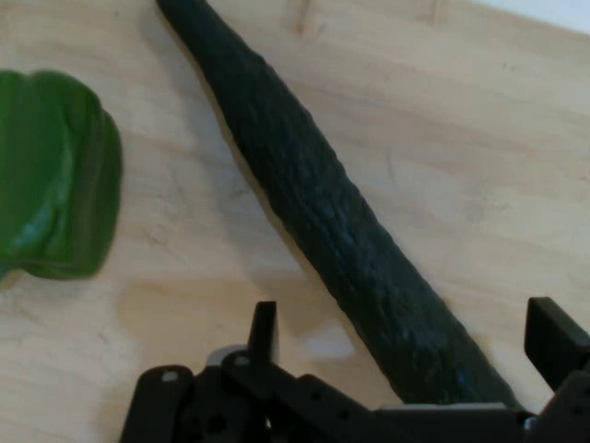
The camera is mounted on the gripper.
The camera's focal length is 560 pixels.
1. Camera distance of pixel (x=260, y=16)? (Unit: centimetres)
27.3 centimetres
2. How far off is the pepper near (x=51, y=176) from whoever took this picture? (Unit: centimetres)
19.7 centimetres
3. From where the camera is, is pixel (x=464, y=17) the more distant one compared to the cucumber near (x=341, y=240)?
yes
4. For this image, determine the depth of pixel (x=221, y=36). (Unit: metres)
0.246 metres
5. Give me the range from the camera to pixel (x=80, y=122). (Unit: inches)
8.2 inches
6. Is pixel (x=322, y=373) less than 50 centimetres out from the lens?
yes
